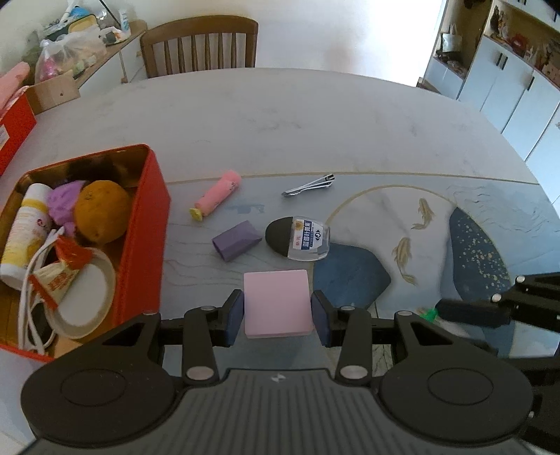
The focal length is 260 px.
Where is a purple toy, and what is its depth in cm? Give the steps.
Position in the image: (242, 237)
Edge pixels: (217, 252), (255, 229)
Span in pixels = sqrt((255 - 217)^2 + (252 - 229)^2) = 44 px
Real span ≈ 3.7 cm
Depth = focal length * real span / span in pixels = 260 * 3.7 / 44 = 21.9 cm
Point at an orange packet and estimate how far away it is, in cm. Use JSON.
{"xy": [76, 256], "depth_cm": 15.8}
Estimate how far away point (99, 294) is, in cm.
15.8
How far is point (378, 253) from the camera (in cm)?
22.5
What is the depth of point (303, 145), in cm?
30.0
